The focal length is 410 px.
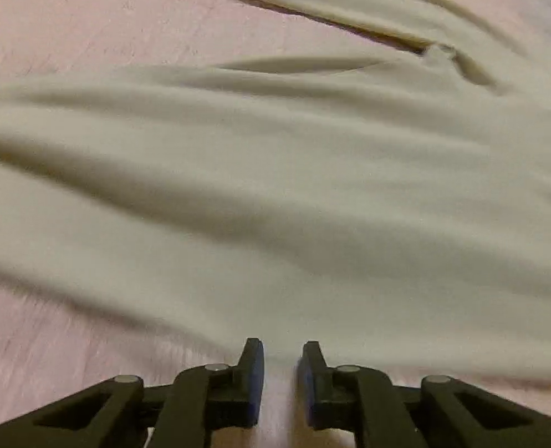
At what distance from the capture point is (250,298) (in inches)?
6.35

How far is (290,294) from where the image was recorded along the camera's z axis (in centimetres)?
16.5

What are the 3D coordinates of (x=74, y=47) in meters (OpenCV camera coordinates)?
(-0.132, -0.118, 0.230)

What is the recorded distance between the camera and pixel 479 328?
0.538ft

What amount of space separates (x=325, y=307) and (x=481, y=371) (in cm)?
7.6

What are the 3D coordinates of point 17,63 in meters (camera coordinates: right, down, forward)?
(-0.169, -0.109, 0.217)

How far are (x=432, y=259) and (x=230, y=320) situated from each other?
0.094 metres

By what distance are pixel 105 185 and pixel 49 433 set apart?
12.6 cm

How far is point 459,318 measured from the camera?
16.6 centimetres

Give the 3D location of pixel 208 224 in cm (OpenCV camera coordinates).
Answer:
(-2.8, 0.0, 17.1)

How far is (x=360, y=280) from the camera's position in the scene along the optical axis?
0.171m

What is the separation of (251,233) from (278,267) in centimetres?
1.8

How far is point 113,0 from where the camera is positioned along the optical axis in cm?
26.9

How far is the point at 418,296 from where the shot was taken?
169mm

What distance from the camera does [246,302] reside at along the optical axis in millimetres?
161

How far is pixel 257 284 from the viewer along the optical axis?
165 millimetres

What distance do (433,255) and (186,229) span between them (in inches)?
4.33
